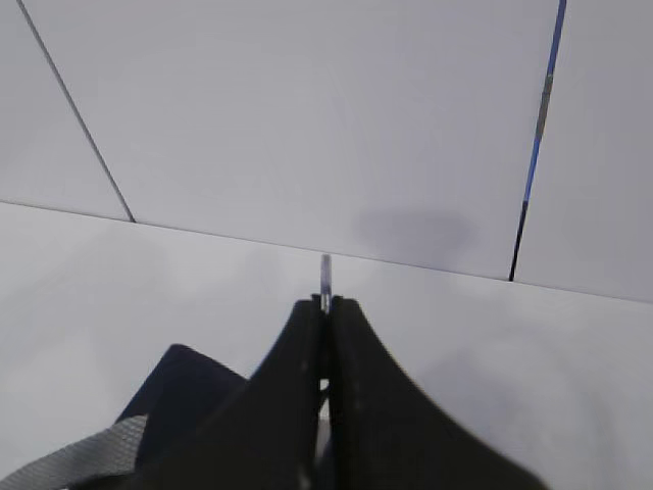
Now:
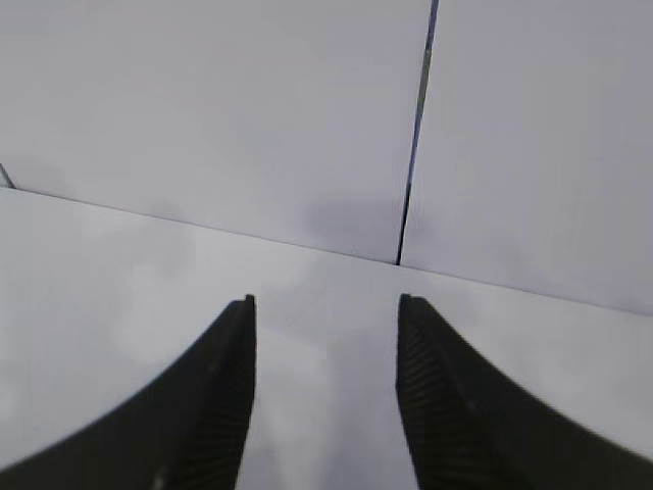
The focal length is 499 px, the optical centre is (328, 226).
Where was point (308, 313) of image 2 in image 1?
[425, 333]
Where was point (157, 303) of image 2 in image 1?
[277, 326]
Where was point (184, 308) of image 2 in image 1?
hidden
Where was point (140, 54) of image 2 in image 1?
[260, 94]
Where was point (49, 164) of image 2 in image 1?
[166, 199]
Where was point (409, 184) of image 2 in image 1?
[527, 200]
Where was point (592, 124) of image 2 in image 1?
out of view
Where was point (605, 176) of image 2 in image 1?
out of view
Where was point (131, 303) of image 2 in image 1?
[252, 327]
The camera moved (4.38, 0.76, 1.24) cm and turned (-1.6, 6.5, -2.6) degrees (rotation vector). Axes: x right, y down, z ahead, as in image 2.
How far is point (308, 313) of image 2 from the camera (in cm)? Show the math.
Match in image 1: (425, 333)
Lens distortion: small
Corrected for the turn = (425, 333) rotated by (1.6, -6.5, 2.6) degrees = (362, 320)
Parallax in x = 362 − 308 = 54 px
Pixels from centre = 362 − 328 = 34 px
Depth = (focal length × move right − pixels from centre × move ahead) / parallax = (499 × 4.38 − 34 × 1.24) / 54 = (2185.62 − 42.16) / 54 = 2143.46 / 54 = 39.7 cm
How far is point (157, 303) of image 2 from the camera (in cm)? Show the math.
Match in image 1: (277, 326)
Lens distortion: small
Corrected for the turn = (277, 326) rotated by (1.6, -6.5, 2.6) degrees = (215, 310)
Parallax in x = 215 − 157 = 58 px
Pixels from centre = 215 − 328 = -113 px
Depth = (focal length × move right − pixels from centre × move ahead) / parallax = (499 × 4.38 − (-113) × 1.24) / 58 = (2185.62 − (-140.12)) / 58 = 2325.74 / 58 = 40.1 cm
